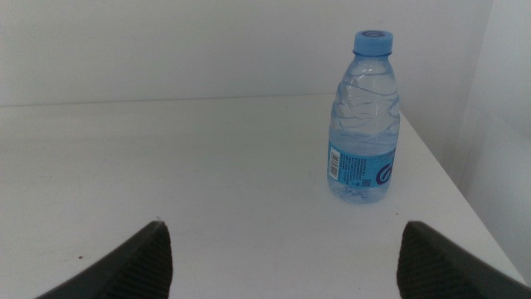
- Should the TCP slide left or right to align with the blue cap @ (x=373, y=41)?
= right
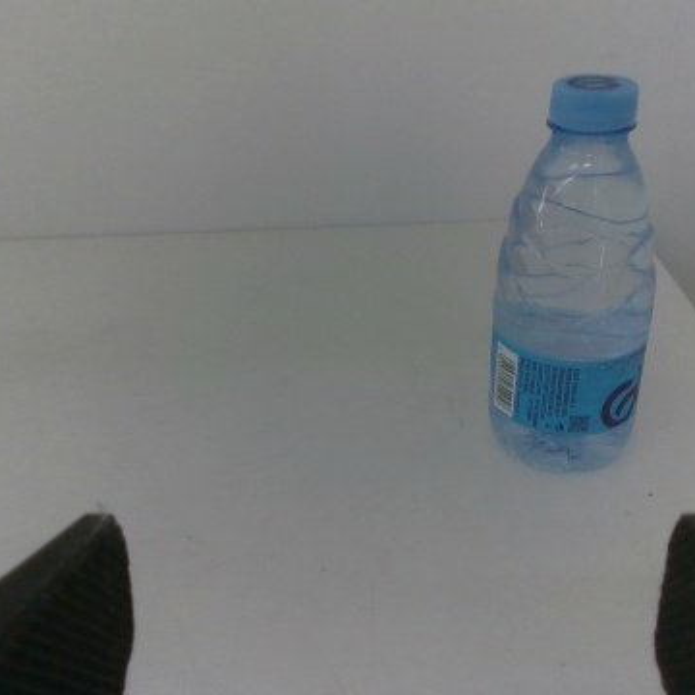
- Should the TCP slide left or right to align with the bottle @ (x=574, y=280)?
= right
